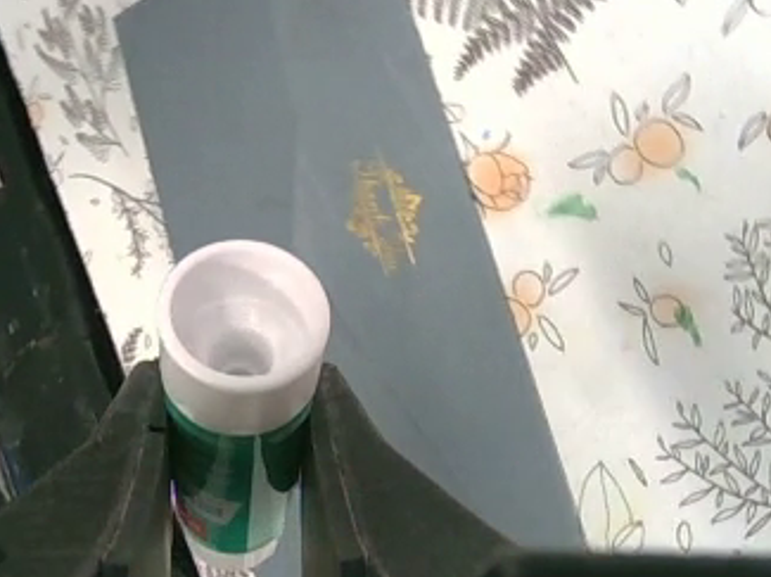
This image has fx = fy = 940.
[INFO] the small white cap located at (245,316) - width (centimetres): 2
